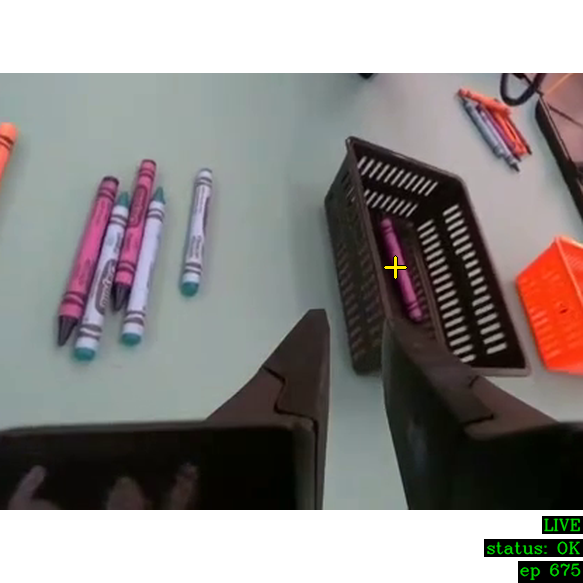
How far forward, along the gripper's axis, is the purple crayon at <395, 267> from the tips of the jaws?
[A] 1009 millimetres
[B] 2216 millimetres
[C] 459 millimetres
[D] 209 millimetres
[D] 209 millimetres
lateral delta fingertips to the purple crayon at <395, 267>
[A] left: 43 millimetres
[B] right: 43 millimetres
[B] right: 43 millimetres
